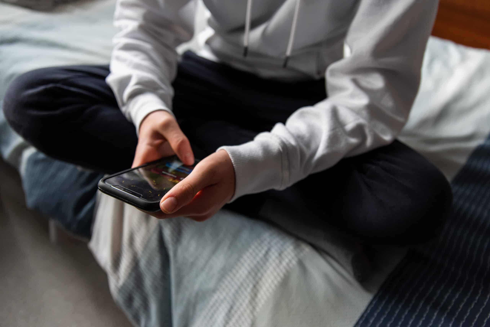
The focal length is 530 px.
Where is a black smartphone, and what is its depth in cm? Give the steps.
Pixel: (146, 182)
Endpoints: (101, 191), (198, 161)
Size in pixels = √((198 - 101)² + (191 - 161)²) = 102 px
True size ≈ 12.4 cm
Depth = focal length × true size / size in pixels = 530 × 12.4 / 102 = 64.4 cm
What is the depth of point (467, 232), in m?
0.833
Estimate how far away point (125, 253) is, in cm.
83.2
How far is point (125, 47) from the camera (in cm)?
86.0
